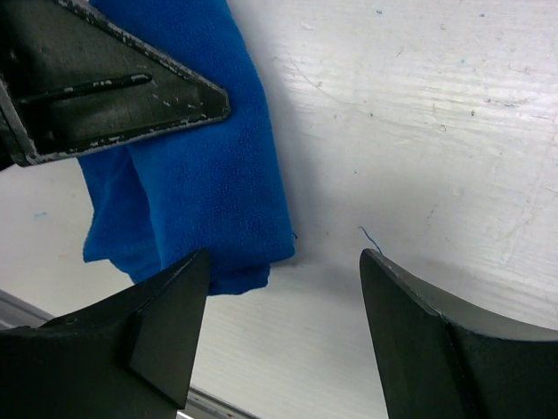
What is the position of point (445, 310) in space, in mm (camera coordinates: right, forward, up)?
(40, 83, -24)

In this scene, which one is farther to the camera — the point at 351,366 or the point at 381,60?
the point at 351,366

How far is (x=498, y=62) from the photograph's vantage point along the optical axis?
0.151 metres

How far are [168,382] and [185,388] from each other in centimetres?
1.9

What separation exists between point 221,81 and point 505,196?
14.1 cm

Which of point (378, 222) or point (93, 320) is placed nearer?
point (93, 320)

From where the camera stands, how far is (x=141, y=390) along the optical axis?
0.082 meters

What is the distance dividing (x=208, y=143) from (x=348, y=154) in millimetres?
71

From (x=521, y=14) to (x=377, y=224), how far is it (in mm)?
110

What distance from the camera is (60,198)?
27.2 centimetres

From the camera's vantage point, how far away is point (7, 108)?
13.0 centimetres

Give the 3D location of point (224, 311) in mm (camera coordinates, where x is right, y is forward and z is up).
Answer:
(-35, 226, -66)

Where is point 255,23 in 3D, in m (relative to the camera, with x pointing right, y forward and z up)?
(-0.013, 0.192, 0.102)

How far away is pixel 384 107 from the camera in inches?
6.78

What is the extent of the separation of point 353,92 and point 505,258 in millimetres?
109

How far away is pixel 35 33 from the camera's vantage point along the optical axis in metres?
0.134

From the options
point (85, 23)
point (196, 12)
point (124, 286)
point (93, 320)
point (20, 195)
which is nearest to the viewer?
point (93, 320)

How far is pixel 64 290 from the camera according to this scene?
28.4cm

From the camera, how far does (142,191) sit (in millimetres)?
206

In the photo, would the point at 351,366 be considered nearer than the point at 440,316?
No

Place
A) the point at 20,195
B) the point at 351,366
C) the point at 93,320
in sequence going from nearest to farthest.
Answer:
the point at 93,320
the point at 351,366
the point at 20,195

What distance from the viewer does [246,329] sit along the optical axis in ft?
0.726

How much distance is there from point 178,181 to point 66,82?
5.8cm
